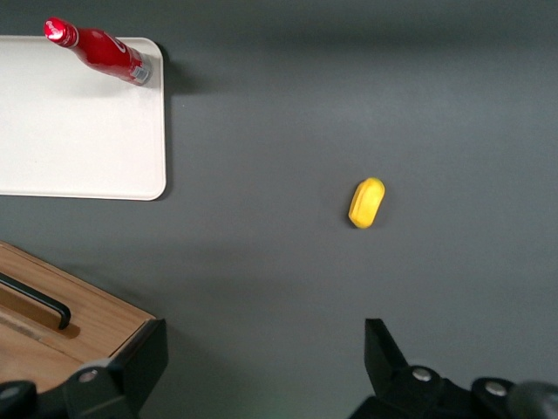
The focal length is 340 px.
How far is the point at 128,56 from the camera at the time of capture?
0.478m

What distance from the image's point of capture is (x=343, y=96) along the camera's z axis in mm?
547

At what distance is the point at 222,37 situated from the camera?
0.539m

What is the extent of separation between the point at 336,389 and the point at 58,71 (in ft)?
2.490

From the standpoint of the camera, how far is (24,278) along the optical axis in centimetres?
56.9

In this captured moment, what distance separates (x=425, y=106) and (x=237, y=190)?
34.0 centimetres

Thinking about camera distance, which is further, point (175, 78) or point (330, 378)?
point (330, 378)

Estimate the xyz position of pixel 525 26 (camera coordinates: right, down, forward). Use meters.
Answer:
(0.375, -0.284, 0.516)

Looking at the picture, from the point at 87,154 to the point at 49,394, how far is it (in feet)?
1.902

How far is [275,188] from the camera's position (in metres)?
0.579

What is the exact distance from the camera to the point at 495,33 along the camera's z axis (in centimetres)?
52.0

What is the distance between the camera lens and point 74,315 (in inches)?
21.28

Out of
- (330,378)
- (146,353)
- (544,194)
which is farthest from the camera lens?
(330,378)

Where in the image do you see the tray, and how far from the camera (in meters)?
(78, 140), 0.581 meters

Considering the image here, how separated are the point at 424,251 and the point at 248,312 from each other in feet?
1.101

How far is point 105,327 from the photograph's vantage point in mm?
547

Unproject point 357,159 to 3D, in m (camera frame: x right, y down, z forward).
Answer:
(0.124, -0.085, 0.564)
